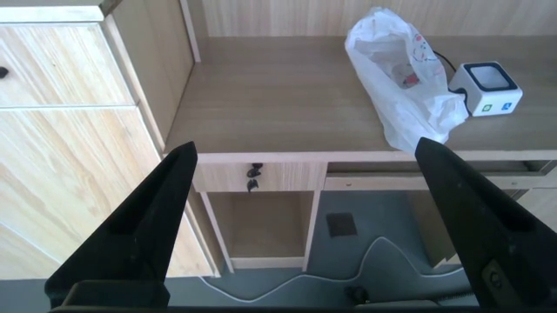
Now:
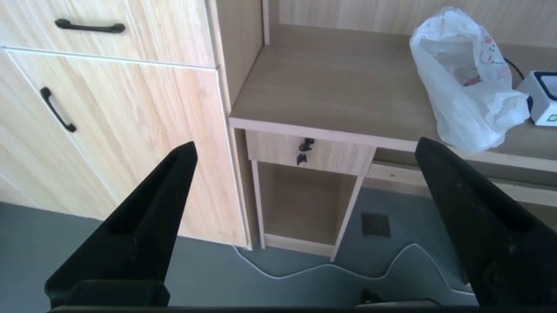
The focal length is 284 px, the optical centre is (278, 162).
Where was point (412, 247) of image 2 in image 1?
[379, 240]
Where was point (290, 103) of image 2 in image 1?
[230, 127]
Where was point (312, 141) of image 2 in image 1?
[260, 165]
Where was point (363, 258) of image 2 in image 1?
[334, 262]
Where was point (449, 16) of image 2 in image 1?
[379, 16]
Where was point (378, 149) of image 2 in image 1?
[330, 163]
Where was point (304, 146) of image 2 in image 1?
[252, 172]
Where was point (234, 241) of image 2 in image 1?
[198, 272]
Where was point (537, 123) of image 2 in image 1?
[474, 114]
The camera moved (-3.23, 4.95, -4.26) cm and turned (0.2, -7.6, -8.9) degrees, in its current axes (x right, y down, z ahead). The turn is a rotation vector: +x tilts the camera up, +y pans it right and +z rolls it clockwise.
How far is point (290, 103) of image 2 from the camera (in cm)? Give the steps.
Match in image 1: (230, 127)
Lens distortion: small
Corrected for the turn = (230, 127) rotated by (-0.2, 7.6, 8.9) degrees = (274, 124)
Parallax in y = 124 - 103 = 21 px
Pixels from centre = 124 - 162 = -38 px
Depth = (focal length * move down - pixels from centre * move ahead) / parallax = (284 * 4.95 - (-38) * (-4.26)) / 21 = (1405.8 - 161.88) / 21 = 1243.92 / 21 = 59.2 cm
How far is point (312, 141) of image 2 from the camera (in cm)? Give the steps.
Match in image 1: (260, 165)
Lens distortion: small
Corrected for the turn = (260, 165) rotated by (-0.2, 7.6, 8.9) degrees = (297, 166)
Parallax in y = 166 - 141 = 25 px
Pixels from centre = 166 - 162 = 4 px
Depth = (focal length * move down - pixels from centre * move ahead) / parallax = (284 * 4.95 - 4 * (-4.26)) / 25 = (1405.8 - (-17.04)) / 25 = 1422.84 / 25 = 56.9 cm
